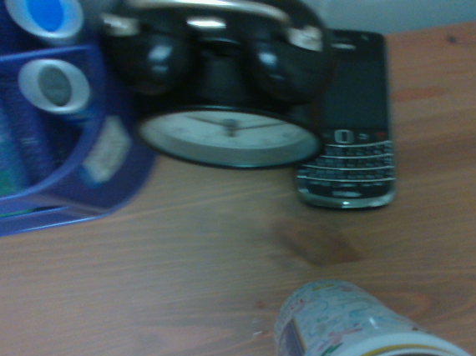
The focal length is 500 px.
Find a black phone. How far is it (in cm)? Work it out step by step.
Pixel: (353, 174)
Edge pixels: (345, 30), (345, 208)
Apparent size = 208 - 30 = 178 px
Physical size ≈ 11.7 cm
Distance from the camera = focal length * physical size / apparent size = 500 * 11.7 / 178 = 32.9 cm
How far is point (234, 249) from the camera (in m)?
0.330
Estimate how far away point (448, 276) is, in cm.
33.8
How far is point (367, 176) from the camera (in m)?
0.324
